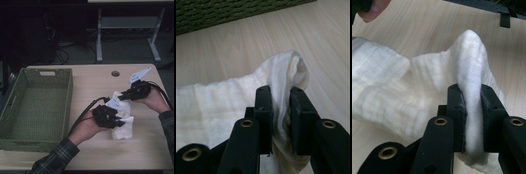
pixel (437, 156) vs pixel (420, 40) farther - Pixel (420, 40).
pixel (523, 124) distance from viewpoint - 6.7 centimeters.
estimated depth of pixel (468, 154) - 8.4 centimeters.
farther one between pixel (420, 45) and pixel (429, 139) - Pixel (420, 45).
